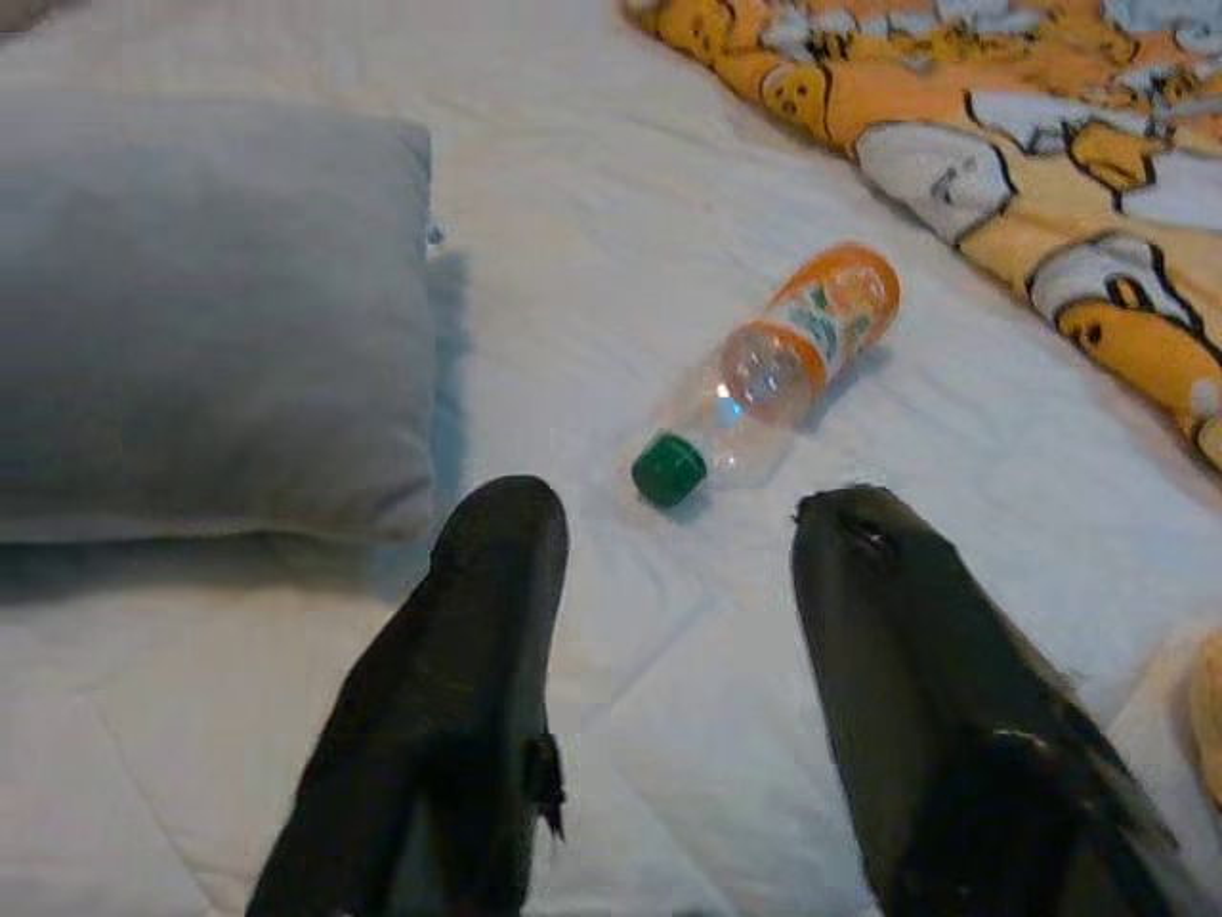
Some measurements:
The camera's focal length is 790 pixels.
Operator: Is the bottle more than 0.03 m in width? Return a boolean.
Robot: true
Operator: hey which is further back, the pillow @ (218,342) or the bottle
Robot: the bottle
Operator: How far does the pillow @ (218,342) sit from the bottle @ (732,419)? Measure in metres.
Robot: 0.231 m
